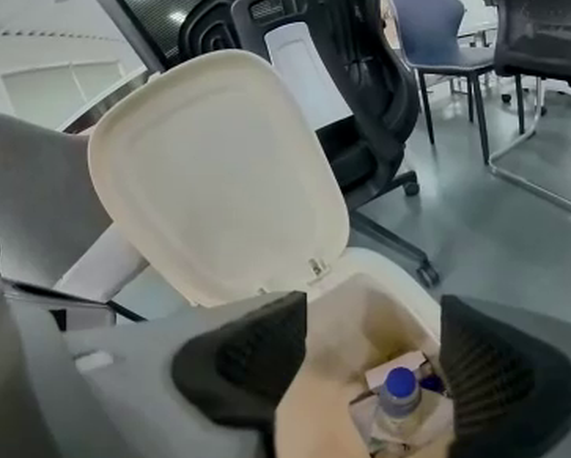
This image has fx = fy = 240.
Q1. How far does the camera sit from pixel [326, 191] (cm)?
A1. 22.2

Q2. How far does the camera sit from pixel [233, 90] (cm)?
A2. 17.1

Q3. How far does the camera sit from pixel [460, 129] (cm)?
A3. 96.0

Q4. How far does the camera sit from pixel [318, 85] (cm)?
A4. 30.2

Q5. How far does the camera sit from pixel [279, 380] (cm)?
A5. 8.8

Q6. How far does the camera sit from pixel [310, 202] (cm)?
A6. 23.5

